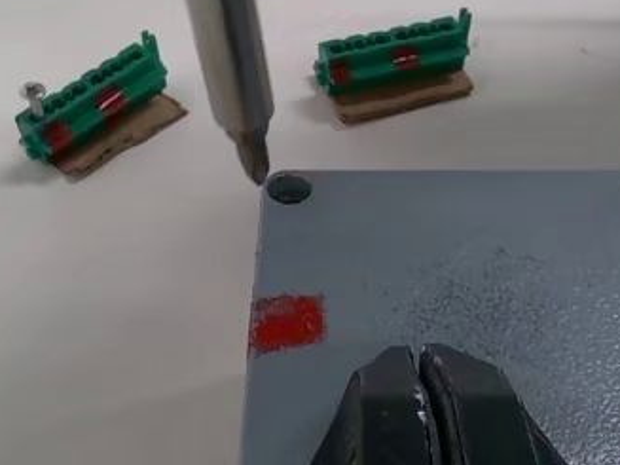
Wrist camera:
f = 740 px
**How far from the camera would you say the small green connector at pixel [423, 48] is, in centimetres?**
Roughly 21.9 cm.

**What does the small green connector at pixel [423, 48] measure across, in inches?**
roughly 0.6 in

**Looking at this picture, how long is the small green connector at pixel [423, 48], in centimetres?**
It measures roughly 4.7 cm.

